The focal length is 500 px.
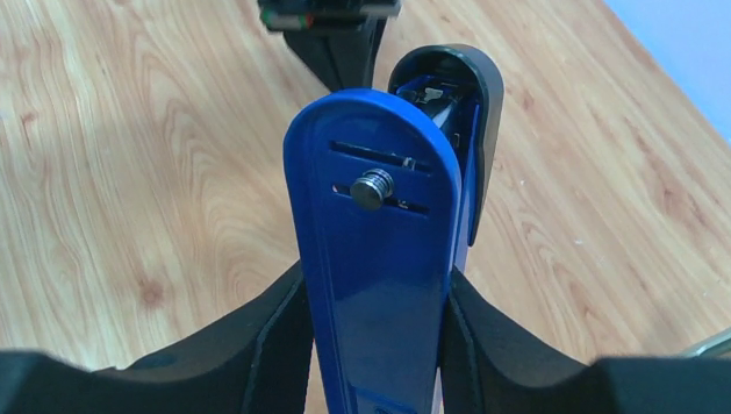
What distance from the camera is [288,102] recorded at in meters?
0.368

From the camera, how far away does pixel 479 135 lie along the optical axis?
12.6 centimetres

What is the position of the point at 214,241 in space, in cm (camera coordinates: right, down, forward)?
(-8.7, 2.0, 29.8)

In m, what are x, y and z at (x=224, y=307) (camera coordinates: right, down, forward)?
(-0.077, 0.055, 0.281)

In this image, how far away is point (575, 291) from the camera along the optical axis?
14.18 inches

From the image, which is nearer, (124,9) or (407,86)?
(407,86)

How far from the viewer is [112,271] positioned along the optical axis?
10.75 inches

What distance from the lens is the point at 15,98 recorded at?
1.006 feet

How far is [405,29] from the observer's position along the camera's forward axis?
45.3 cm

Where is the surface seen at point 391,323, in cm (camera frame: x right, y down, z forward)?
(0.7, 2.9, 12.4)

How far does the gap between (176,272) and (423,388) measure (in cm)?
19.0

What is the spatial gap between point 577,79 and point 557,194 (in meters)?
0.164

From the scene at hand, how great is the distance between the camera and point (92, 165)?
30.0 centimetres

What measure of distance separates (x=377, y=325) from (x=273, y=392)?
4.0 centimetres

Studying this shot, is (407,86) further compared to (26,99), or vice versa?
(26,99)

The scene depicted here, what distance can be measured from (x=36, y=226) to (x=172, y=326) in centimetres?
8.9

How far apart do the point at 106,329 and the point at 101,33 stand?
20.8 cm

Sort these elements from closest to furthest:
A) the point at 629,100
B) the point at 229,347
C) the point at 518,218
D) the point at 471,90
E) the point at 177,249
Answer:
the point at 229,347, the point at 471,90, the point at 177,249, the point at 518,218, the point at 629,100

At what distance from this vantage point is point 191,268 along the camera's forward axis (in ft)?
0.939

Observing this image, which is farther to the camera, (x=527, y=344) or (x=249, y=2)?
(x=249, y=2)

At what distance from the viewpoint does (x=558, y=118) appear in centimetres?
45.8

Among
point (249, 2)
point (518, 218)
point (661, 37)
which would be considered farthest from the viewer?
point (661, 37)

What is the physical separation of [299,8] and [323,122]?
0.620ft
